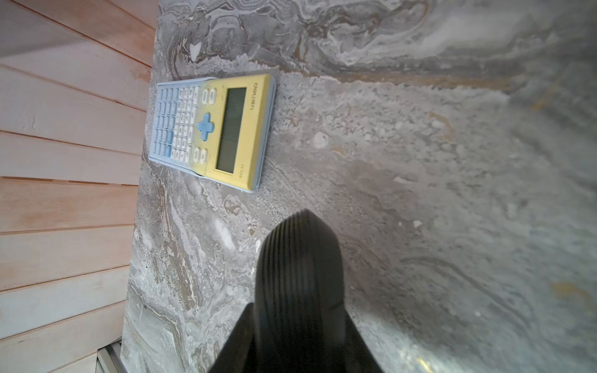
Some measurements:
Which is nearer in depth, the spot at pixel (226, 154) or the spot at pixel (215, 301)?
spot at pixel (226, 154)

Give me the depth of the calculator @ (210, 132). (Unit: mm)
168

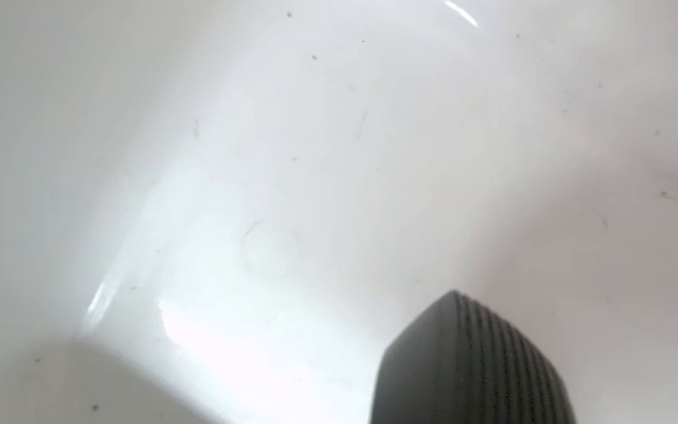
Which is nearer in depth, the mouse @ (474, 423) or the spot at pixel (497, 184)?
mouse @ (474, 423)

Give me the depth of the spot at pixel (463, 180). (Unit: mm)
128

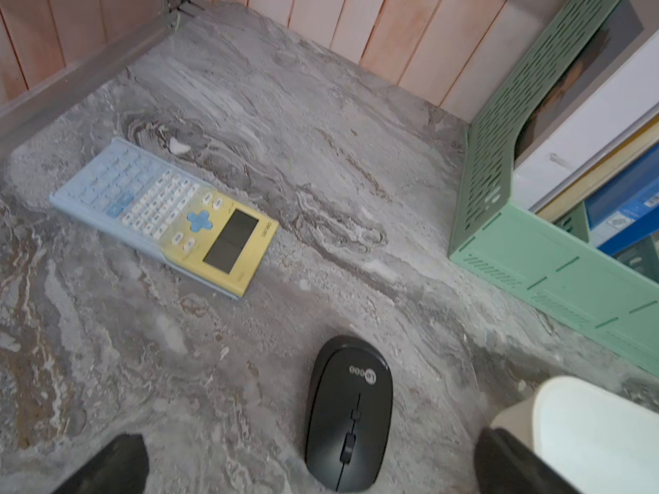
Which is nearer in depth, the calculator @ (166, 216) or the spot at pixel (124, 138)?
calculator @ (166, 216)

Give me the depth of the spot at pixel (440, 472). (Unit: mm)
261

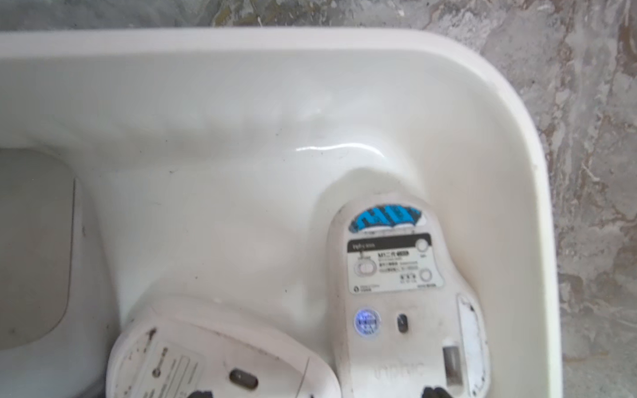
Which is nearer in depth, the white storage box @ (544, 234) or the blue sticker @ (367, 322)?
white storage box

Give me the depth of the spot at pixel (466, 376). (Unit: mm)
119

